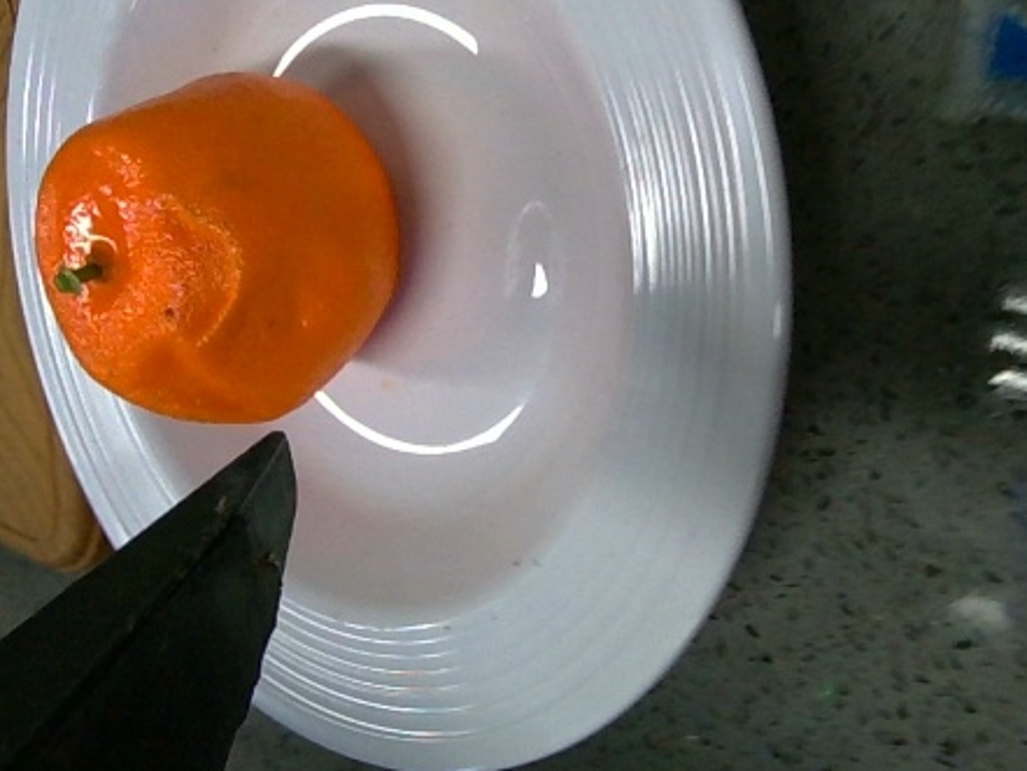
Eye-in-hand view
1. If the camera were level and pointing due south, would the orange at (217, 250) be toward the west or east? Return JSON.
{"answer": "east"}
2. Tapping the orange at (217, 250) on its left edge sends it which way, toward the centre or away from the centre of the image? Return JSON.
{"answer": "toward the centre"}
